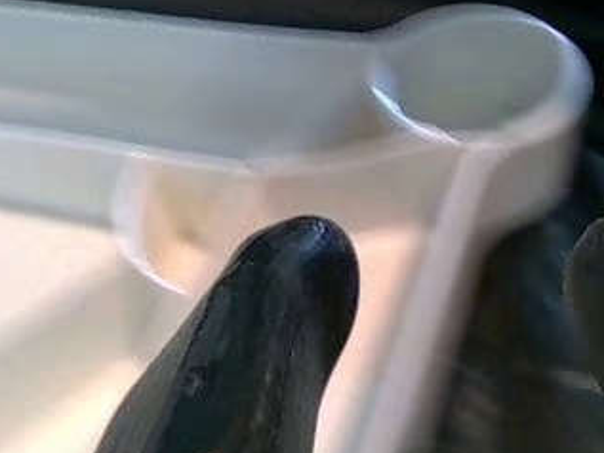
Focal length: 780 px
1. I'd like the distance from the camera to point (176, 406). Report lengths in meters.
0.068
2. What is the distance between the camera and point (122, 195)? Report lengths in meters.
0.184
3. Distance from camera: which is greater, point (277, 233) or point (462, 170)?
point (462, 170)
4. Say how far point (176, 406) is from point (317, 288). Report lengths in meters.
0.022
5. As seen in the photo, which lies farther from the camera: point (448, 419) or point (317, 288)?
point (448, 419)
